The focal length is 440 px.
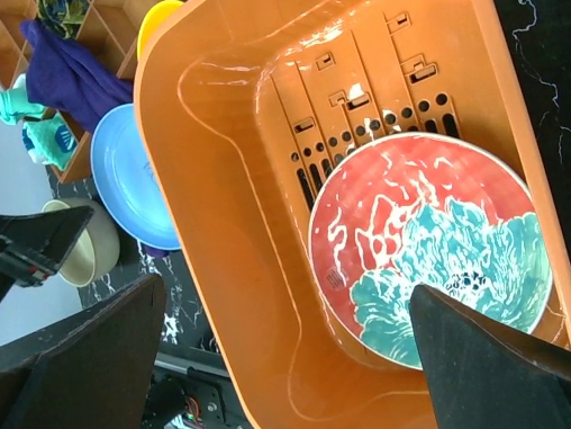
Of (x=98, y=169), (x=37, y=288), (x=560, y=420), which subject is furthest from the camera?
(x=37, y=288)

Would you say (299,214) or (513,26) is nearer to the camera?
(513,26)

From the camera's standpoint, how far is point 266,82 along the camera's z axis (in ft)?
1.524

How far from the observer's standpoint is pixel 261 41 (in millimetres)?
407

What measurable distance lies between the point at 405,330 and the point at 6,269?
0.394m

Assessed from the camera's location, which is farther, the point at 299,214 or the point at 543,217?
the point at 299,214

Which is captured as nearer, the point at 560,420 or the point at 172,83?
the point at 560,420

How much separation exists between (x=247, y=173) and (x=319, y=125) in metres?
0.090

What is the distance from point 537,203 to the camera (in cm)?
22.4

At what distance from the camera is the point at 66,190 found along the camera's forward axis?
2.516 ft

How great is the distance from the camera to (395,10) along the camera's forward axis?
1.239ft

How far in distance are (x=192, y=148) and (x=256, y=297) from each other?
15.6cm

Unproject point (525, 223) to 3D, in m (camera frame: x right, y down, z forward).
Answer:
(0.184, 0.007, 0.334)

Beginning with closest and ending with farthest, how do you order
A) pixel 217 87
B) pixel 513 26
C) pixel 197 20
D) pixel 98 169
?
pixel 197 20 < pixel 513 26 < pixel 217 87 < pixel 98 169

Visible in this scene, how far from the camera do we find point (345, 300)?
44.6 centimetres

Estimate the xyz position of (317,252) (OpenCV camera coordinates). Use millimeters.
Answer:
(33, 39, 448)

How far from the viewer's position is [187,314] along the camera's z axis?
0.670 metres

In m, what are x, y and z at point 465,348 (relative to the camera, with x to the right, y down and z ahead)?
(0.042, 0.031, 0.100)

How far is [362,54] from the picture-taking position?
15.89 inches

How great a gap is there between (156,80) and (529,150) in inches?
11.16

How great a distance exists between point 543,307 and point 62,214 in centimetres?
45.8

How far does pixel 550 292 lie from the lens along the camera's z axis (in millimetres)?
329

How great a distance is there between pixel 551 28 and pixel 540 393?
0.360m
